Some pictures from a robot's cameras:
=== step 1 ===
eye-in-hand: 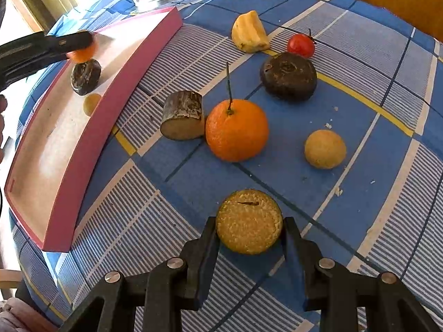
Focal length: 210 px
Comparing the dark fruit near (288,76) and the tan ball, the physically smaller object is the tan ball.
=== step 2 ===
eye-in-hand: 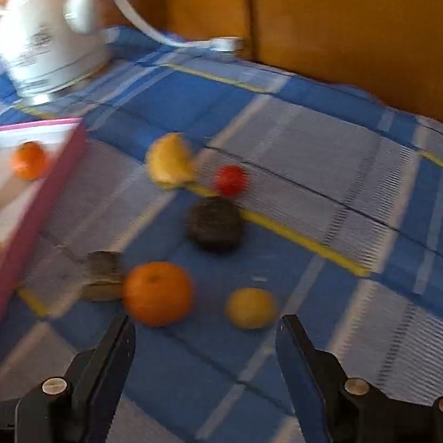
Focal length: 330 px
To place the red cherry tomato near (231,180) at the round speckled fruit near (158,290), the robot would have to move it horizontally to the left in the image.
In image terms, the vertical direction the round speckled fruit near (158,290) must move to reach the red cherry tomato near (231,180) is up.
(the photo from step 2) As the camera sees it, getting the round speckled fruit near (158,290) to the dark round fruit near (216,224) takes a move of 3.4 centimeters right, 3.9 centimeters up and 3.8 centimeters forward.
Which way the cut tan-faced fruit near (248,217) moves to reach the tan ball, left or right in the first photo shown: right.
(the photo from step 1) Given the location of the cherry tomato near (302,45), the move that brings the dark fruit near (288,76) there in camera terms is 1.7 centimeters right, 4.1 centimeters up and 1.6 centimeters forward.
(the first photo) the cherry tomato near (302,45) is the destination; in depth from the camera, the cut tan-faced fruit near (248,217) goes farther
